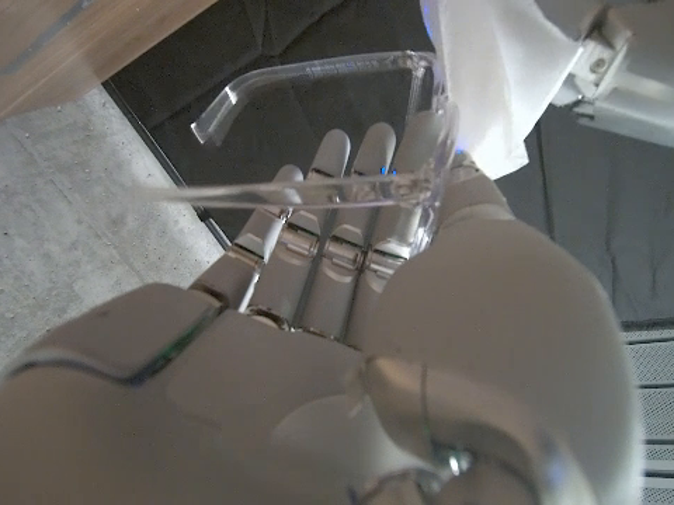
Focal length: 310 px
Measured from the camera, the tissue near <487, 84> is 126 millimeters away.
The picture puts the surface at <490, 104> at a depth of 128 millimeters.
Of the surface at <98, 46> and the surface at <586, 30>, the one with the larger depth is the surface at <98, 46>.
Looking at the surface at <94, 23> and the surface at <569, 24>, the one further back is the surface at <94, 23>.
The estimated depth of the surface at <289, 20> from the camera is 541 millimeters.
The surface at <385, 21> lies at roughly 505 millimeters from the camera.
